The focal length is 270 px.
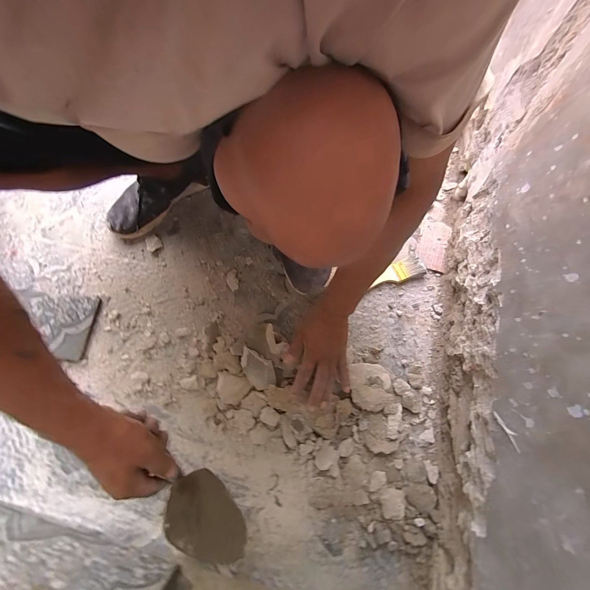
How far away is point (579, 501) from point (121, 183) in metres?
0.94

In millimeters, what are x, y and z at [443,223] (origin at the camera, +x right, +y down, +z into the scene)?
(339, -163, 625)

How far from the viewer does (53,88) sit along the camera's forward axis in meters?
0.19

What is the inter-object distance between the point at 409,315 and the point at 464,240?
17.5cm

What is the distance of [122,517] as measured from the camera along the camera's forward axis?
47.6cm

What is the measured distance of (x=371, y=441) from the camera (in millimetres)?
484

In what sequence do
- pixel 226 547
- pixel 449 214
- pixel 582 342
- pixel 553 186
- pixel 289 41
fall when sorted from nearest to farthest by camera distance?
pixel 289 41 < pixel 582 342 < pixel 553 186 < pixel 226 547 < pixel 449 214

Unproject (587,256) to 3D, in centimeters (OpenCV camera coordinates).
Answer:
(26.9, -3.6, 25.1)

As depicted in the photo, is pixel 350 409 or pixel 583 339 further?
pixel 350 409

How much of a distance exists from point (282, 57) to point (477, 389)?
0.45m

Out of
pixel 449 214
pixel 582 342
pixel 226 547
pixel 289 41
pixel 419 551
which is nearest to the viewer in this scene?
pixel 289 41

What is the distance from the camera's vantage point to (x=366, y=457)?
0.49m

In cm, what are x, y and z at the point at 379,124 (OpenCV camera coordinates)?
(5.4, -11.0, 17.6)

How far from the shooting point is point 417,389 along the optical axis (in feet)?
1.71

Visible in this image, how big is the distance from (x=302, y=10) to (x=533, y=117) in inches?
15.81

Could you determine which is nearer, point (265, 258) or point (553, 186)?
point (553, 186)

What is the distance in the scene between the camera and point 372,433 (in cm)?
49.0

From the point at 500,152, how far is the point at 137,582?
33.91 inches

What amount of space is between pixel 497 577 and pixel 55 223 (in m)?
0.99

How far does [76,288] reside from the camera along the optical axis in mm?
609

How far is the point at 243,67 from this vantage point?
0.552ft

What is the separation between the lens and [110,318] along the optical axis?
0.59 m

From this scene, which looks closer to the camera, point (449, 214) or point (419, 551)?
point (419, 551)
